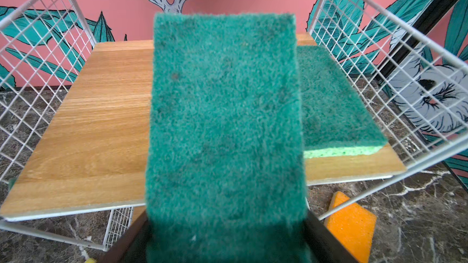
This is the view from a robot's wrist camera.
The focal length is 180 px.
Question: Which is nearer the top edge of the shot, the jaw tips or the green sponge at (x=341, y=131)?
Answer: the green sponge at (x=341, y=131)

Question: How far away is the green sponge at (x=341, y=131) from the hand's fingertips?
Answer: 10.2 cm

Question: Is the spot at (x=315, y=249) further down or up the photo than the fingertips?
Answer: down

